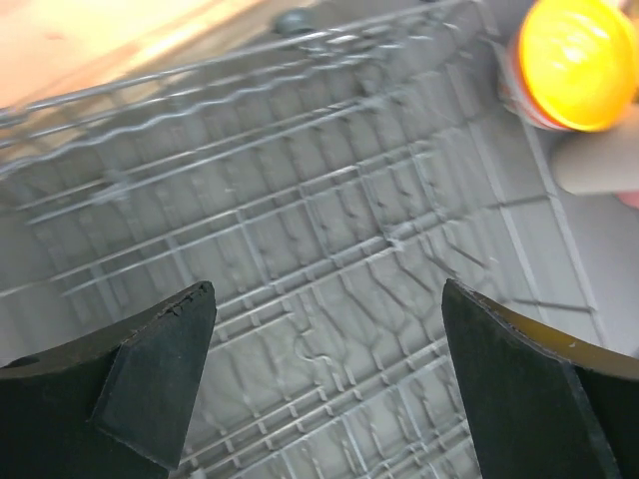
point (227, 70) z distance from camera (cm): 34
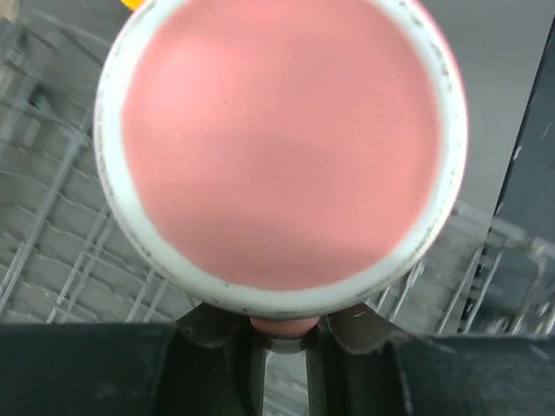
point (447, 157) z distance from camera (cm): 7
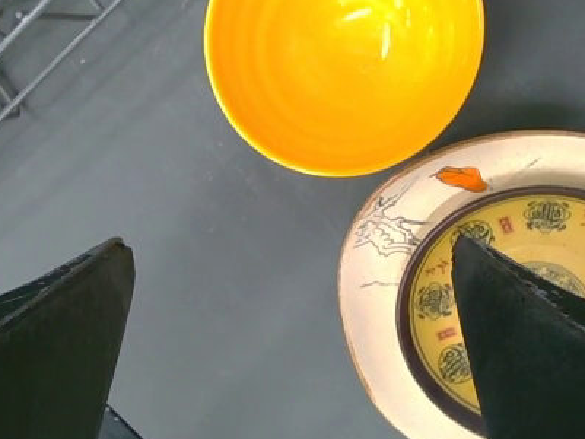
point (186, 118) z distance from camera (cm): 36
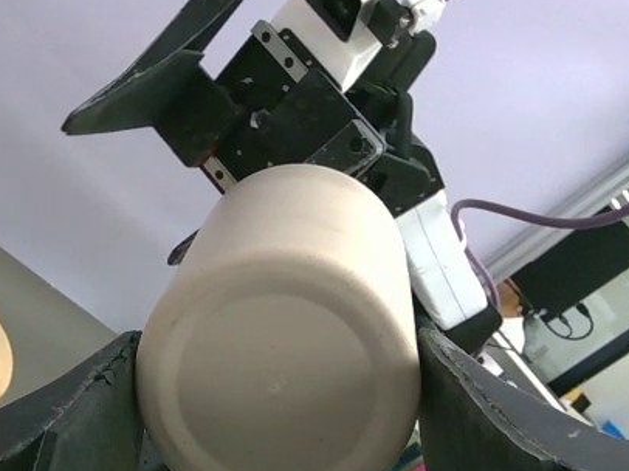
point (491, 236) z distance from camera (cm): 95
